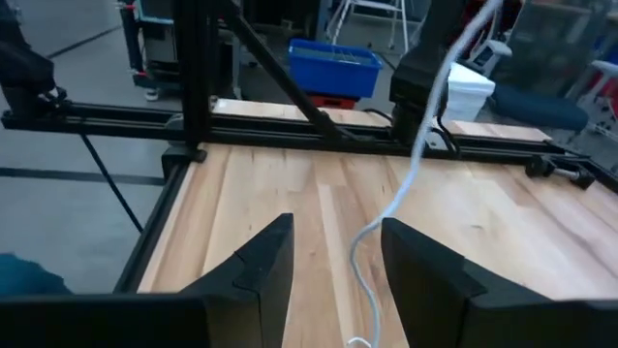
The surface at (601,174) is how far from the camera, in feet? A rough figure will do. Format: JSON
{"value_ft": 2}
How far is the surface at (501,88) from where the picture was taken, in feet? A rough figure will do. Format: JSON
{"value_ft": 6}
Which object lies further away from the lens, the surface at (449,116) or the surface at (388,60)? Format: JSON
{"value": "surface at (388,60)"}
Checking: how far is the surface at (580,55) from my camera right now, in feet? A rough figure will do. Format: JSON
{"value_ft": 6}
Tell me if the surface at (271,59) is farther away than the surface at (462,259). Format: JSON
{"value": true}
